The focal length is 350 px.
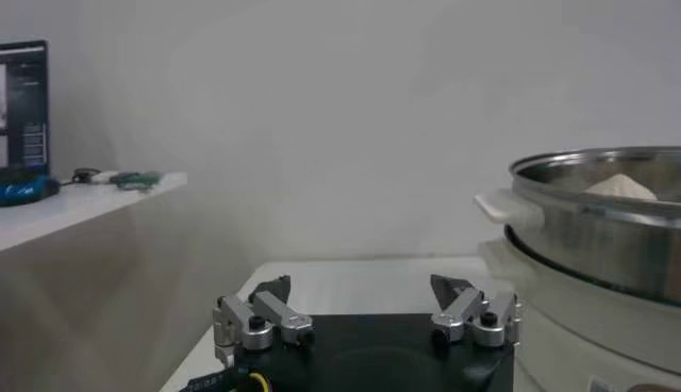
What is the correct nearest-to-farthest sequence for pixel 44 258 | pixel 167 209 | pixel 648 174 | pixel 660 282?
pixel 660 282, pixel 648 174, pixel 167 209, pixel 44 258

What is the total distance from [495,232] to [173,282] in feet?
2.307

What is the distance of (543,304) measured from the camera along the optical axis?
331mm

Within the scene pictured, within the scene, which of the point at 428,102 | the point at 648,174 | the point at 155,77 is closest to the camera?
the point at 648,174

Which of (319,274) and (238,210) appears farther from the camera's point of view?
(238,210)

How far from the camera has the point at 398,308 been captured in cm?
53.3

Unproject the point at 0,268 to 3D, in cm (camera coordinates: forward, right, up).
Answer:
(84.2, -83.3, -16.9)

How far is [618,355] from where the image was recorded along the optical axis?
27.6cm

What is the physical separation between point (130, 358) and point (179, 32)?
2.540 ft

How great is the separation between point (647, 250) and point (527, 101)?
1.430 ft

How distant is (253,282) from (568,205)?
1.734 ft

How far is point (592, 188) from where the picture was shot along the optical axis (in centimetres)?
41.8

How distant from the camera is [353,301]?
0.559m

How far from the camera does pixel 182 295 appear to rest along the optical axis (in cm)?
80.0

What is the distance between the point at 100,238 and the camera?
0.788m

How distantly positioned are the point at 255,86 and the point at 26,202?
1.289ft

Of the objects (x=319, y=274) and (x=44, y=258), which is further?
(x=44, y=258)

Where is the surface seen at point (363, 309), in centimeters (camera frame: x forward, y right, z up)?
(53.6, 3.0, -16.8)

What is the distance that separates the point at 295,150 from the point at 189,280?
38.9 cm

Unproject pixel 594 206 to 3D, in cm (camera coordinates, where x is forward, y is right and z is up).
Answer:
(26.4, 19.1, -0.5)

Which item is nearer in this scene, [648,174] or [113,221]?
[648,174]

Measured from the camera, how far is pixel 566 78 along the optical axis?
592mm

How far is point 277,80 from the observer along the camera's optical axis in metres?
0.656
